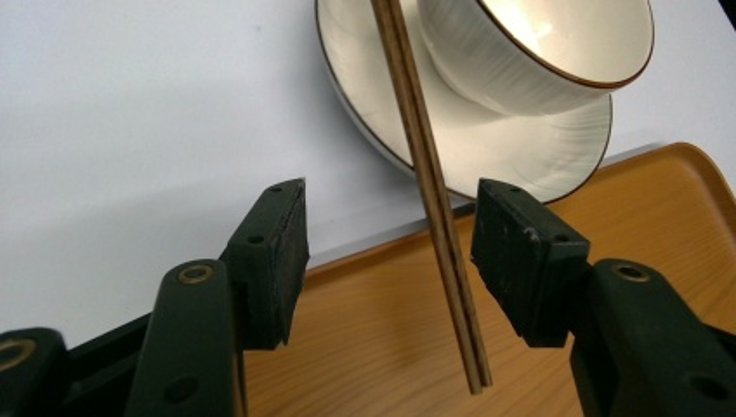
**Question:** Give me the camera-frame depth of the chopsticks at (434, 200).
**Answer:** ~15.2cm.

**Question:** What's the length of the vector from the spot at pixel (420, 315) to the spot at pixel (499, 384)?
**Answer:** ~5.1cm.

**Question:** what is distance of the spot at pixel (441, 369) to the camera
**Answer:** ~16.8cm.

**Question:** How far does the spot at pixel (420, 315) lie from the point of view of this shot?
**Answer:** ~17.1cm.

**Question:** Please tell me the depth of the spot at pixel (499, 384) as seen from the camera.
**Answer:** ~17.6cm.

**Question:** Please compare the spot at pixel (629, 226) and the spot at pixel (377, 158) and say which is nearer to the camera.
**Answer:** The spot at pixel (377, 158).

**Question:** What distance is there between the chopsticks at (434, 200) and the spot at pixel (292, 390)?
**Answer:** ~9.2cm.

